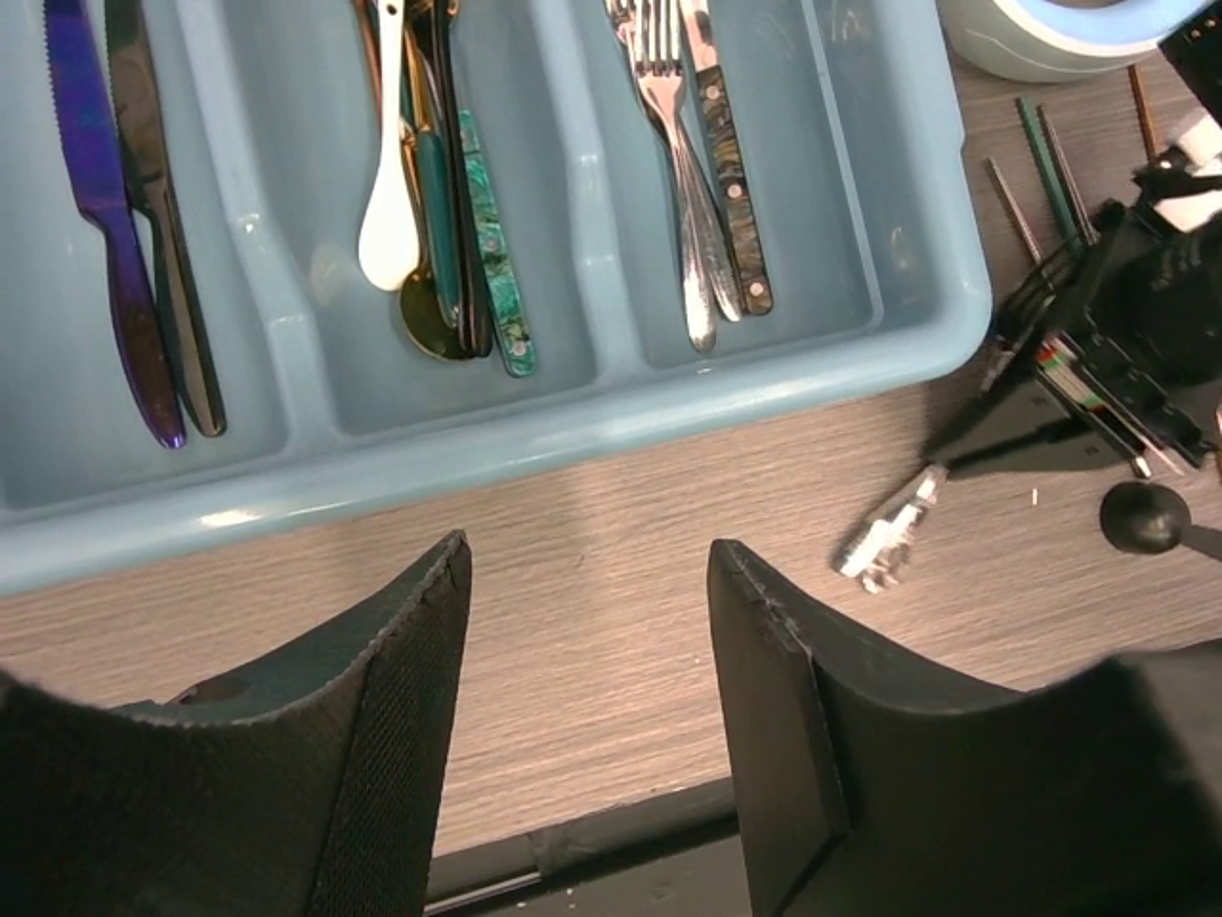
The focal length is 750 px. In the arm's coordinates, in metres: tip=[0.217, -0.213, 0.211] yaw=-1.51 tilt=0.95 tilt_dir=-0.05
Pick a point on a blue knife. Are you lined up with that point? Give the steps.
Blue knife: pixel (79, 85)
Where the gripper would land if lowered vertically: (536, 530)
Offset right in the picture ~ -0.193 m
Offset up in the picture ~ 0.187 m
Picture right, in the arm's axes = (cos(yaw), sin(yaw)) = (cos(-1.51), sin(-1.51)) = (0.061, -0.998)
Picture up, in the arm's axes = (-sin(yaw), cos(yaw)) = (0.998, 0.061)
Move = offset right * picture right + offset up * picture up = -0.193 * (0.061, -0.998) + 0.187 * (0.998, 0.061) = (0.175, 0.204) m
Target = tip + move = (0.217, -0.213) + (0.175, 0.204) = (0.392, -0.009) m
Distance to move = sqrt(0.175**2 + 0.204**2) = 0.269 m
Lined up (within 0.02 m)? 0.269 >= 0.02, so no
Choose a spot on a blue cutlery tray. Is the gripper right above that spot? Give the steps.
Blue cutlery tray: pixel (350, 421)
Where the gripper would land if lowered vertically: (536, 530)
Offset right in the picture ~ -0.074 m
Offset up in the picture ~ 0.044 m
Picture right, in the arm's axes = (cos(yaw), sin(yaw)) = (cos(-1.51), sin(-1.51)) = (0.061, -0.998)
Picture up, in the arm's axes = (-sin(yaw), cos(yaw)) = (0.998, 0.061)
Move = offset right * picture right + offset up * picture up = -0.074 * (0.061, -0.998) + 0.044 * (0.998, 0.061) = (0.039, 0.077) m
Target = tip + move = (0.217, -0.213) + (0.039, 0.077) = (0.256, -0.136) m
Distance to move = sqrt(0.039**2 + 0.077**2) = 0.086 m
Lined up (within 0.02 m)? 0.086 >= 0.02, so no
